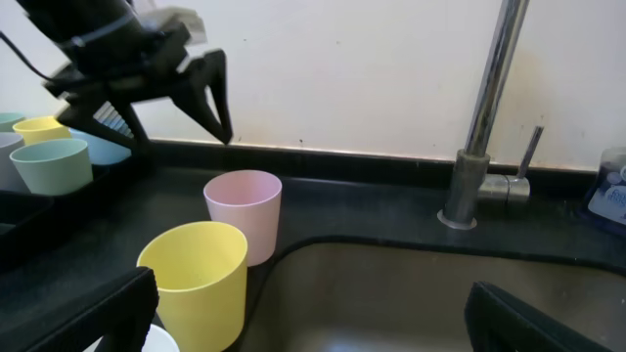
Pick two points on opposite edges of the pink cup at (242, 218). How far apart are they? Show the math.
Actual size ~ 6.3 cm
Opposite edges: (211, 218), (279, 218)
Apparent size = 279 - 211 = 68 px
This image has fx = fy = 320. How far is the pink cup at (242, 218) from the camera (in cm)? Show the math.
Distance from the camera = focal length * actual size / apparent size = 320 * 6.3 / 68 = 29.6 cm
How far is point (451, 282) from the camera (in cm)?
32.7
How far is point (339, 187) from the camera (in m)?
0.473
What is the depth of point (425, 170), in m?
0.462
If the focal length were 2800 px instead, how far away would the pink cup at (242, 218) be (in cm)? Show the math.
Distance from the camera = focal length * actual size / apparent size = 2800 * 6.3 / 68 = 259.4 cm
